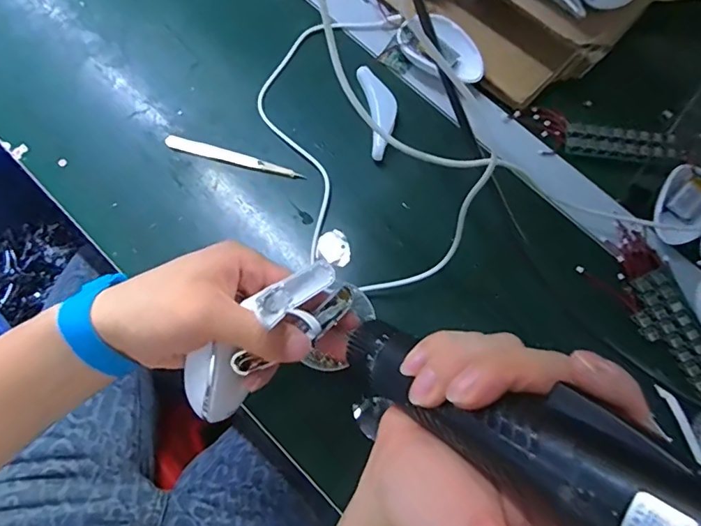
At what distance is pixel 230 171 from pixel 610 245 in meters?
0.33

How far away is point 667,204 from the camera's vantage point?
0.42m

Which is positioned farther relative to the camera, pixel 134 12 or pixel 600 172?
pixel 134 12

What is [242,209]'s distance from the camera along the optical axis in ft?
1.42

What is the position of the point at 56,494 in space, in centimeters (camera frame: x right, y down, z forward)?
(-27.5, 21.7, 47.1)

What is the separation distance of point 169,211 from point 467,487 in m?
0.34

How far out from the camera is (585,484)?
15.9 centimetres

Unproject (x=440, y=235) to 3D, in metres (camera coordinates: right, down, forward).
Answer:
(0.075, -0.023, 0.418)

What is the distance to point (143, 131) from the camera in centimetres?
45.2

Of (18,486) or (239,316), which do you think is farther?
(18,486)

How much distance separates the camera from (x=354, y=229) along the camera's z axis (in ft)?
1.41

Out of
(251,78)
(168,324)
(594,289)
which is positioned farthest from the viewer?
(251,78)

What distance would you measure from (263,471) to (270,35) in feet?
1.48

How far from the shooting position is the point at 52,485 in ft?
1.56

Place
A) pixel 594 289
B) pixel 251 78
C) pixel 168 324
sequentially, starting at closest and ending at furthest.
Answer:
1. pixel 168 324
2. pixel 594 289
3. pixel 251 78

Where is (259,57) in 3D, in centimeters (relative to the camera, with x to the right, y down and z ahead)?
(-8.6, -19.3, 47.0)

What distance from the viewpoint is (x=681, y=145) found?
46.2cm

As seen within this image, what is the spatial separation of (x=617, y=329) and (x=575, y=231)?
8.8cm

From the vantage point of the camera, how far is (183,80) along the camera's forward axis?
466mm

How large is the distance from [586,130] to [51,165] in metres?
0.48

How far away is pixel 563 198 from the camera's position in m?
0.43

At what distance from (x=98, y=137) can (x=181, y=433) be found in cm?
40.4

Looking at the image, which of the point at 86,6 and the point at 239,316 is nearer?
the point at 239,316
